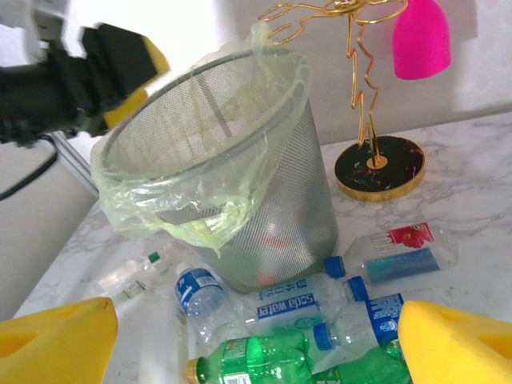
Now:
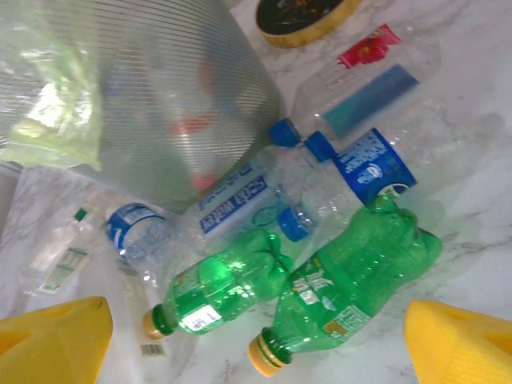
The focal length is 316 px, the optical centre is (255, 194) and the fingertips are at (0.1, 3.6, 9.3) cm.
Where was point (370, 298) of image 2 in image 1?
out of view
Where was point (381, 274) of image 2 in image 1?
out of view
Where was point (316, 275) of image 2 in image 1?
[334, 383]
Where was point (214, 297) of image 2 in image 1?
[253, 369]
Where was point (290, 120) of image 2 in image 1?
[341, 259]
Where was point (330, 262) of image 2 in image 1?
[345, 377]
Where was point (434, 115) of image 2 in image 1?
[442, 304]
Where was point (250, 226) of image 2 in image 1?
[292, 326]
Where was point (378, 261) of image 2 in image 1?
out of view
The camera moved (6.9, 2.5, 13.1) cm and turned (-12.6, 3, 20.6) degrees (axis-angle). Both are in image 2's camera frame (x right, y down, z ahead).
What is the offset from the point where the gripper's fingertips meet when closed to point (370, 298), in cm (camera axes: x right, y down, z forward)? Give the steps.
Match in image 1: out of view, so can't triangulate
Depth ≈ 20.6 cm
Right of the camera = (x - centre x) × depth / focal length = (370 - 255) × 20.6 / 316 = 7.5 cm
Down from the camera = (y - centre y) × depth / focal length = (298 - 194) × 20.6 / 316 = 6.8 cm
Offset = (right, down, depth) - fingertips = (7.5, 6.8, 20.6) - (0.1, 3.6, 9.3) = (7.4, 3.2, 11.3) cm
Between the fingers? no
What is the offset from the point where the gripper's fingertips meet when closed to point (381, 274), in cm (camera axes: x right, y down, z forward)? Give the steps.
Match in image 1: out of view, so can't triangulate
Depth ≈ 20.6 cm
Right of the camera = (x - centre x) × depth / focal length = (381 - 255) × 20.6 / 316 = 8.2 cm
Down from the camera = (y - centre y) × depth / focal length = (274 - 194) × 20.6 / 316 = 5.2 cm
Offset = (right, down, depth) - fingertips = (8.2, 5.2, 20.6) - (0.1, 3.6, 9.3) = (8.1, 1.6, 11.3) cm
Between the fingers? no
